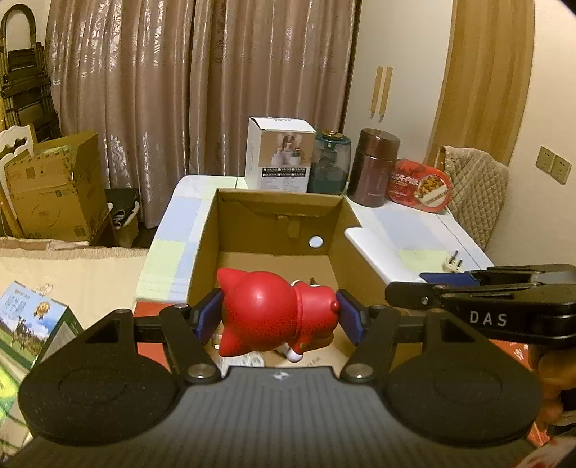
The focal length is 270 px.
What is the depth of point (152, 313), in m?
0.354
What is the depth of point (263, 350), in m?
0.129
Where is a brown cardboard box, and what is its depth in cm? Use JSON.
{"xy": [57, 189], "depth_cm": 75.6}
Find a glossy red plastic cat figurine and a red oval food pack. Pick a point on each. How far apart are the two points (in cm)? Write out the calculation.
Glossy red plastic cat figurine: at (266, 312), depth ≈ 12.3 cm
Red oval food pack: at (418, 185), depth ≈ 70.5 cm
Offset in the image plane ≈ 43.9 cm
Depth offset = 70.5 - 12.3 = 58.2 cm
Total distance = sqrt(offset in the image plane^2 + depth offset^2) = sqrt(43.9^2 + 58.2^2) = 72.9 cm
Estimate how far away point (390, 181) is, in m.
0.730
